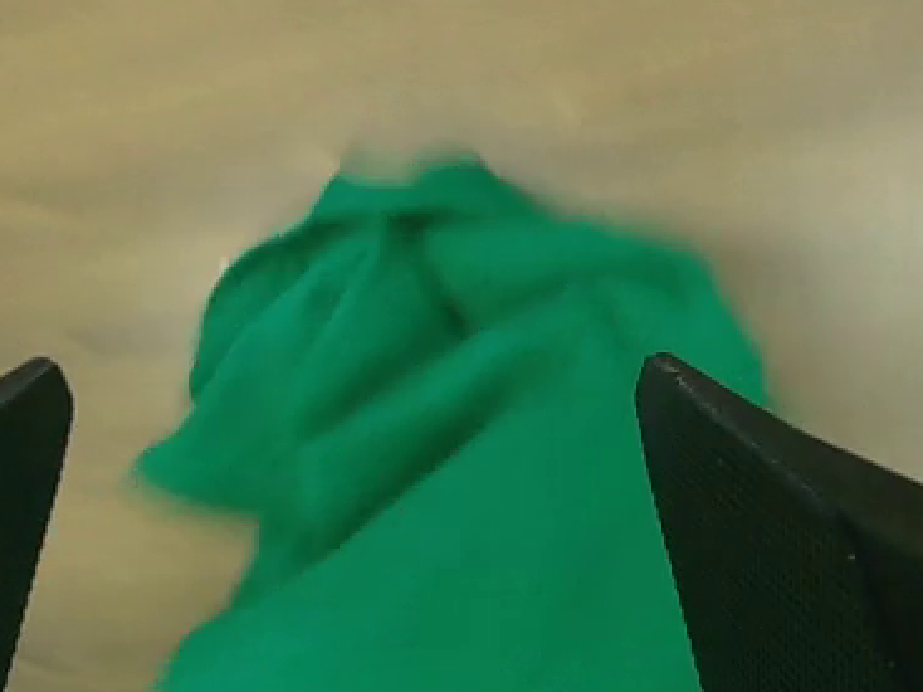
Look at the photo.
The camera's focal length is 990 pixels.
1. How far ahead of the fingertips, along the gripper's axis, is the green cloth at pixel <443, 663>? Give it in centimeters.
About 3.6 cm, forward only.
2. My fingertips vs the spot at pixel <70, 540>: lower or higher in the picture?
In the picture, the fingertips appear higher than the spot at pixel <70, 540>.
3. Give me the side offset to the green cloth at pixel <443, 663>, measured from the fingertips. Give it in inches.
Best guess: 1.1 in right.
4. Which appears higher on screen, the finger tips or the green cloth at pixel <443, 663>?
The finger tips are higher in the shot.
